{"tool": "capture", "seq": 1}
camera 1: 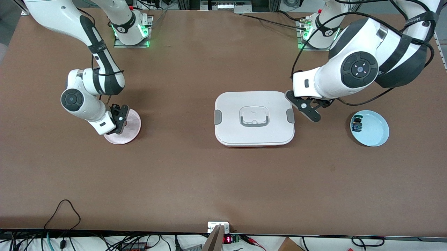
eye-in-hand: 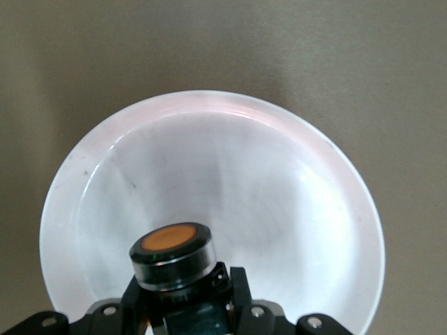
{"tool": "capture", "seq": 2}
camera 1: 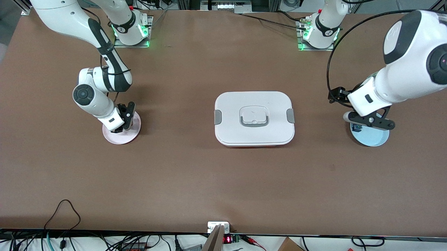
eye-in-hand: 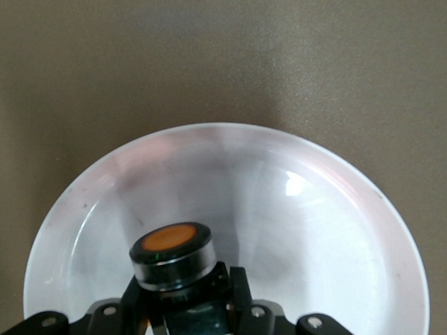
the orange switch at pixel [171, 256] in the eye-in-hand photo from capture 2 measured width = 33 mm.
